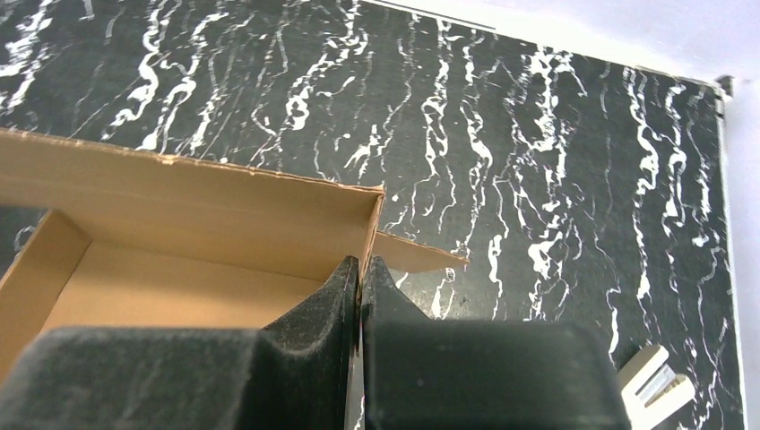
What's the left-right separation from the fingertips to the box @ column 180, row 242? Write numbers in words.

Six inches to the left.

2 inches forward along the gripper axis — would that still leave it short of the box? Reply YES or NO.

YES.

